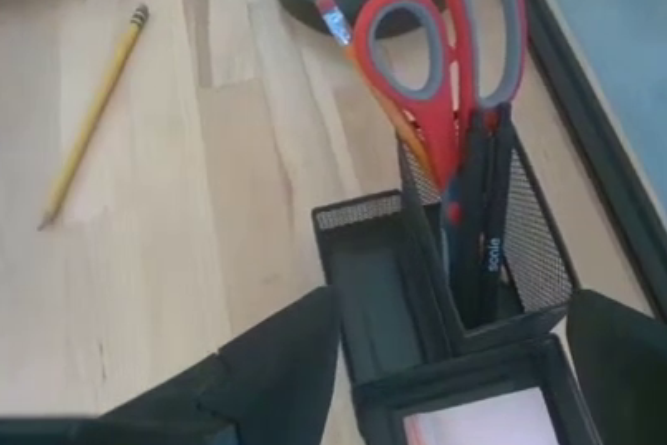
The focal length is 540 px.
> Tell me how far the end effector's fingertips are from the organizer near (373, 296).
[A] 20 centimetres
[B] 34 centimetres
[A] 20 centimetres
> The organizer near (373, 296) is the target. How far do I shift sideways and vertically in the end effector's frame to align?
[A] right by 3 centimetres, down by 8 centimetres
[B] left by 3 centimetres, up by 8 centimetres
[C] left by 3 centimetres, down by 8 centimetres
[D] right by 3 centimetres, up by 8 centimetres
[C] left by 3 centimetres, down by 8 centimetres
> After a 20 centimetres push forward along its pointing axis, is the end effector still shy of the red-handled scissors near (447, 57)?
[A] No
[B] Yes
[A] No
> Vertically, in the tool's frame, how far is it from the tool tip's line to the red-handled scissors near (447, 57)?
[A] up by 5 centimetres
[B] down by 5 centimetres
[A] up by 5 centimetres
